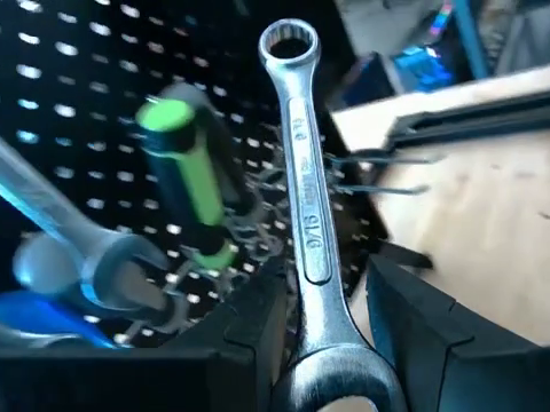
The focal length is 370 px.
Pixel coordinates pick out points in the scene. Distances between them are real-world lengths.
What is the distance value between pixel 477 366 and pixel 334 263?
1.71 inches

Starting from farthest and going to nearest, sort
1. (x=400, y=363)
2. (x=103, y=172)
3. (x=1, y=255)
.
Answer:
(x=103, y=172)
(x=1, y=255)
(x=400, y=363)

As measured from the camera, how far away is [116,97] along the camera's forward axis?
0.793ft

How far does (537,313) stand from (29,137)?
0.407 meters

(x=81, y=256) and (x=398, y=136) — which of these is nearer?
(x=81, y=256)

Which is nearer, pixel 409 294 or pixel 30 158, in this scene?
pixel 409 294

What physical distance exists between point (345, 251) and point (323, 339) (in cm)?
34.3

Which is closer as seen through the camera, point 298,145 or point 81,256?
point 298,145

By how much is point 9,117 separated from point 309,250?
0.196m

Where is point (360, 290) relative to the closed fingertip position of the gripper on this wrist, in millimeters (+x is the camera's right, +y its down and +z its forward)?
(87, 82, 334)

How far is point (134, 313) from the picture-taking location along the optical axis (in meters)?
0.165

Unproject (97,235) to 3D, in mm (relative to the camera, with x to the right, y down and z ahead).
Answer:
(-66, 11, 143)

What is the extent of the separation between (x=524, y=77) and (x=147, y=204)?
638 mm

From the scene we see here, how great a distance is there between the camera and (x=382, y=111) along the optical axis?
2.591 feet

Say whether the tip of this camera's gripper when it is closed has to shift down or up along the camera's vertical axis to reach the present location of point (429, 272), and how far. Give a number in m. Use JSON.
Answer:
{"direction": "down", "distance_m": 0.057}

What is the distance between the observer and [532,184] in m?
0.421

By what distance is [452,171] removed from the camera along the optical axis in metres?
0.521

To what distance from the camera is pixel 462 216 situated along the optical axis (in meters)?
0.448

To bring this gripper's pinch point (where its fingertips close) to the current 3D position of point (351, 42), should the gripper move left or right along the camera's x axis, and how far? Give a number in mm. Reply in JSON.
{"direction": "right", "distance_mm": 39}

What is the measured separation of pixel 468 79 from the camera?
5.944 ft

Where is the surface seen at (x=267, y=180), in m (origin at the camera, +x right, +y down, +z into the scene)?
(-0.006, -0.022, 0.322)

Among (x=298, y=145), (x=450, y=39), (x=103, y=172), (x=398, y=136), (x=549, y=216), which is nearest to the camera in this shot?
(x=298, y=145)

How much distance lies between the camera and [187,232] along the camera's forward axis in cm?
19.7

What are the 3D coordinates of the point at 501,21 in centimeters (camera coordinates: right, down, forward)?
(128.8, -105.3, 202.1)

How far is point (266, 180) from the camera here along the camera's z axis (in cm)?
32.2

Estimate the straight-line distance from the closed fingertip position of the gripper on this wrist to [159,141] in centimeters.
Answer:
9.6

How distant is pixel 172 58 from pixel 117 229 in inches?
4.91
